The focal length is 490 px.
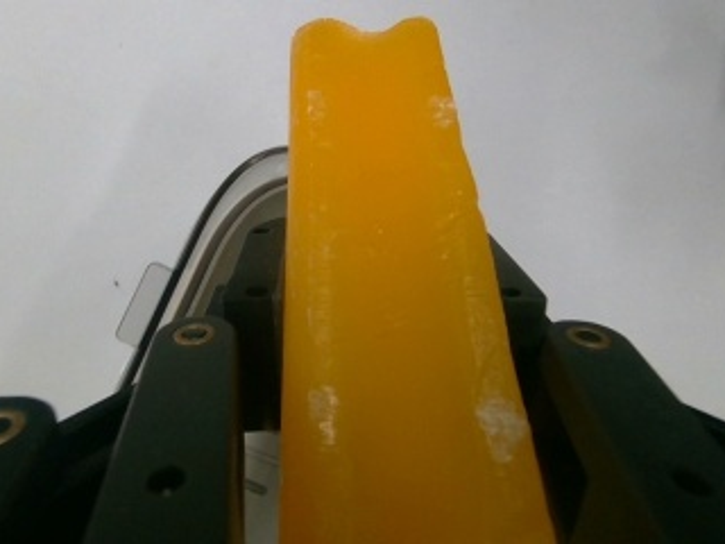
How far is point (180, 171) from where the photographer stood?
0.191m

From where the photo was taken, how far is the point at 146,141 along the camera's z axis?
192 mm

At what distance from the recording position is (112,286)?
0.569 feet

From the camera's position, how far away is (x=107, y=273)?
17.4cm

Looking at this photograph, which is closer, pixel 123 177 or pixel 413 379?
pixel 413 379

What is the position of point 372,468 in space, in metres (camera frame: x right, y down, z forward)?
(0.001, 0.026, 0.066)

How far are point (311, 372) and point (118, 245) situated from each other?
0.138 metres

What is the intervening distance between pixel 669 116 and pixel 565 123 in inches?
2.20

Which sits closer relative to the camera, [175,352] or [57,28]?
[175,352]

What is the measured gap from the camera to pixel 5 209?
17.4 centimetres

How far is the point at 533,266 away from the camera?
206 mm

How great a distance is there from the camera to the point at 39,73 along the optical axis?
0.630 feet

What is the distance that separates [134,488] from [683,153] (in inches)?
10.53

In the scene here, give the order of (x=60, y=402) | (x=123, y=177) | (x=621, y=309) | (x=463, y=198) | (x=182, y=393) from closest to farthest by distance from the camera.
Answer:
(x=182, y=393)
(x=463, y=198)
(x=60, y=402)
(x=123, y=177)
(x=621, y=309)

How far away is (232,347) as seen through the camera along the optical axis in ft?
0.243

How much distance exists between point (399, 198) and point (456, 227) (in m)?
0.011

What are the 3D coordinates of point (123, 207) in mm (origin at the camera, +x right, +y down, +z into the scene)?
(-92, -25, 183)
